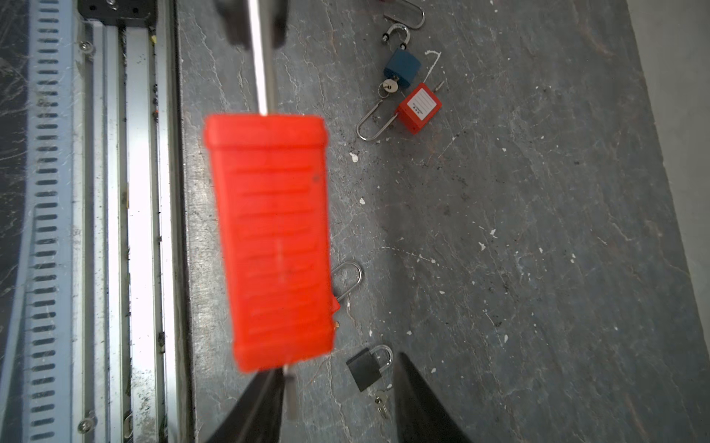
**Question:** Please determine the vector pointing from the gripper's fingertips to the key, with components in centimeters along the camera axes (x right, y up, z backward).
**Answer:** (-1.3, 0.3, 2.1)

